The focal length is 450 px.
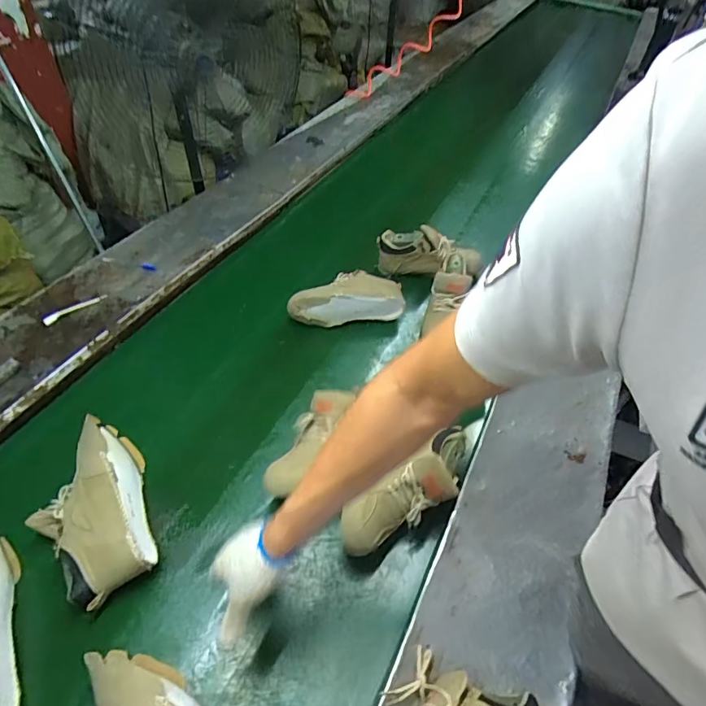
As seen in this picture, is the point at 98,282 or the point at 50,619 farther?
the point at 98,282

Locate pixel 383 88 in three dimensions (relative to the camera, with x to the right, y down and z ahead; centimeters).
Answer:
(12.7, -109.9, 188.0)

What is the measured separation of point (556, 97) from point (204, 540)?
228.8cm

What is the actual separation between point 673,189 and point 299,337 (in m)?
0.884

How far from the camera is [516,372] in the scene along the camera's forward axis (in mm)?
328

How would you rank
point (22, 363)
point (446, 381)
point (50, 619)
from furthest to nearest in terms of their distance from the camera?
point (22, 363), point (50, 619), point (446, 381)

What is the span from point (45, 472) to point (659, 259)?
0.960 m

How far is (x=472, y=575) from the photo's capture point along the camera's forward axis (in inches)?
26.76

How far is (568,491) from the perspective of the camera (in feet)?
2.584

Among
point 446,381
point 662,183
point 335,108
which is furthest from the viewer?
point 335,108

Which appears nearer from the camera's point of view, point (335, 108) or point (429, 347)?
point (429, 347)

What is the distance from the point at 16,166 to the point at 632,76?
269.5cm

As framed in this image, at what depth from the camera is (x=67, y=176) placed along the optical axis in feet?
6.200

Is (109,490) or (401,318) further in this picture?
(401,318)

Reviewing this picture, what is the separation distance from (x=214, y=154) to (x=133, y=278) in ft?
5.041

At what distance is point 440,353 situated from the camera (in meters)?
0.406

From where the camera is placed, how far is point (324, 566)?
73.7 centimetres

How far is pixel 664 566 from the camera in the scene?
41.2 cm

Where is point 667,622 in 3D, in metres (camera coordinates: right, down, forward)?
(0.280, 0.240, 0.404)

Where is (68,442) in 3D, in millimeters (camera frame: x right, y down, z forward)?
(-544, 171, 867)

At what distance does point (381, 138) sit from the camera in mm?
1748

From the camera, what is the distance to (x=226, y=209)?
129.8 centimetres

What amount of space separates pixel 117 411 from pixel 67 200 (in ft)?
4.975
